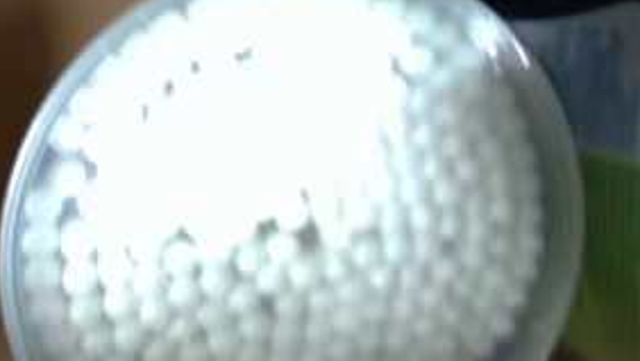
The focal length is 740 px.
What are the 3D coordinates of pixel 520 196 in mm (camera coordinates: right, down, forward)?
(28, 2, 104)

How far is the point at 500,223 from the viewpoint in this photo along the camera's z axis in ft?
0.338

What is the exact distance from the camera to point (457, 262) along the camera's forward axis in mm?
103

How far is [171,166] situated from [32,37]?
3.31 inches

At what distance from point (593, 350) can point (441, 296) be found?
31 mm

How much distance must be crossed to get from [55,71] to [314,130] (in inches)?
3.48

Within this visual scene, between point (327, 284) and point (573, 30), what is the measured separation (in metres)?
0.050

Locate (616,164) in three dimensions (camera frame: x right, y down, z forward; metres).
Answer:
(0.039, -0.002, 0.099)

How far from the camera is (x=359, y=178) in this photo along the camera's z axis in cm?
9.6

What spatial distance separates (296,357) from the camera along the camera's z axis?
99 mm

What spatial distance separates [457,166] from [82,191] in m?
0.049

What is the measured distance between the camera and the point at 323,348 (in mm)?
100

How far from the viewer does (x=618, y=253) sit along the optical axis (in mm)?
103

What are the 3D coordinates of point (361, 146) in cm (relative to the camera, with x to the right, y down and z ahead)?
(0.5, -0.4, 9.6)

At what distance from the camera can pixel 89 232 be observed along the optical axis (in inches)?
3.54

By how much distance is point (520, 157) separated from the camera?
0.103m

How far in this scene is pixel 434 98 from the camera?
0.098 meters

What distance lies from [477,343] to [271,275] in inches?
1.29
